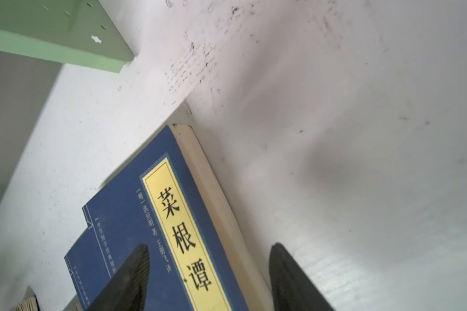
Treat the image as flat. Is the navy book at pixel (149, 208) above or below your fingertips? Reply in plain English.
The navy book at pixel (149, 208) appears above the fingertips in the image.
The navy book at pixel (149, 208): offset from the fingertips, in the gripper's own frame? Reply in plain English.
Go 1.6 inches to the left, 1.1 inches down and 2.1 inches forward.
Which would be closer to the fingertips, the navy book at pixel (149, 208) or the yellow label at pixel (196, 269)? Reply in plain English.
It's the yellow label that's closer.
